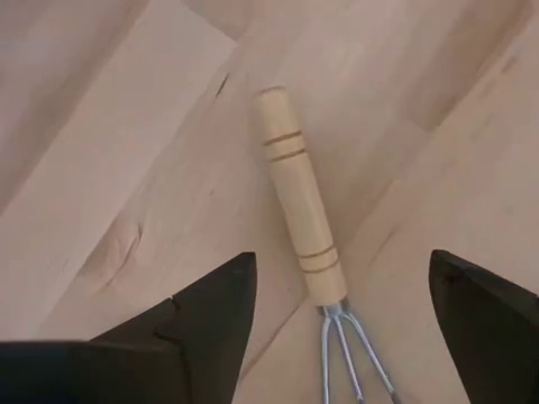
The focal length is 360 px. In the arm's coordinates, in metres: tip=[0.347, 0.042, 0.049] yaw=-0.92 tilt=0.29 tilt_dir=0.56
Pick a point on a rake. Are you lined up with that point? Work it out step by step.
Rake: at (304, 237)
Going straight down, the gripper lands at: (333, 240)
Gap right in the picture ≈ -0.012 m
Gap up in the picture ≈ 0.002 m
Picture right, in the arm's axes = (cos(yaw), sin(yaw)) = (cos(-0.92), sin(-0.92)) = (0.606, -0.796)
Picture up, in the arm's axes = (-sin(yaw), cos(yaw)) = (0.796, 0.606)
Move = gap right × picture right + gap up × picture up = -0.012 × (0.606, -0.796) + 0.002 × (0.796, 0.606) = (-0.006, 0.011) m
Target = tip + move = (0.347, 0.042) + (-0.006, 0.011) = (0.341, 0.053) m
Distance to move = √((-0.006)² + 0.011²) = 0.013 m
Lined up (within 0.02 m)? 0.013 < 0.02, so yes
